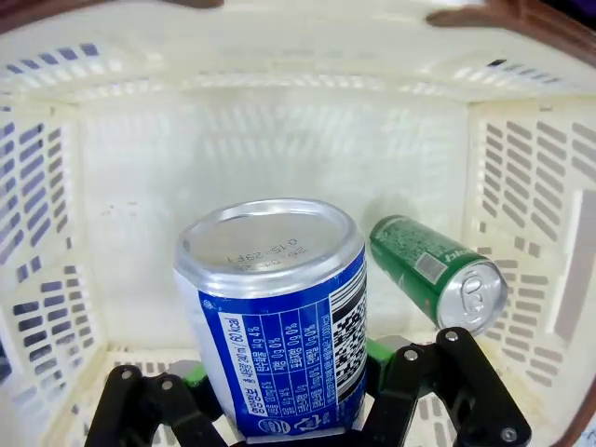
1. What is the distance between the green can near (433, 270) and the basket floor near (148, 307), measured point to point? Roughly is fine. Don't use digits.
twenty-five centimetres
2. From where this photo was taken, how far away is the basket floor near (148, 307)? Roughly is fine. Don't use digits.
twenty-nine centimetres
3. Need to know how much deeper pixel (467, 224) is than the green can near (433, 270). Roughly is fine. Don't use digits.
eleven centimetres
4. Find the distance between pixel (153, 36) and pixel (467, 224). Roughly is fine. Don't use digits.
thirty centimetres
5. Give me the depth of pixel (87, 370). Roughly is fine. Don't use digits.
twenty-four centimetres
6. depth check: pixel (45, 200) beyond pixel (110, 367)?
no
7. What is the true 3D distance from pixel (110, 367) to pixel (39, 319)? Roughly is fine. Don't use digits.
ten centimetres
